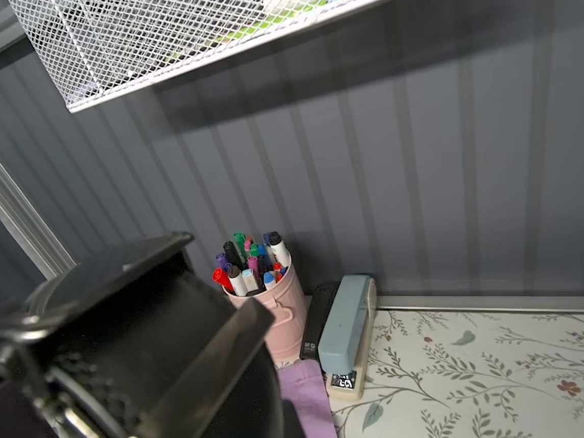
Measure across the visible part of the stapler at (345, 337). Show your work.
Physical span ≈ 14.1 cm
Edges: (336, 396), (355, 275)
Apparent span = √((355 − 336)² + (396 − 275)²) = 122 px
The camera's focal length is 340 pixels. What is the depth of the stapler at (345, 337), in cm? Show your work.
Depth = focal length × physical span ÷ apparent span = 340 × 14.1 ÷ 122 = 39.3 cm
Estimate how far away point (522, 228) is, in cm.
38.0
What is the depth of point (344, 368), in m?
0.36
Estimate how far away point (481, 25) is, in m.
0.30
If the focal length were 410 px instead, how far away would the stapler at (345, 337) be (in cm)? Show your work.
Depth = focal length × physical span ÷ apparent span = 410 × 14.1 ÷ 122 = 47.4 cm
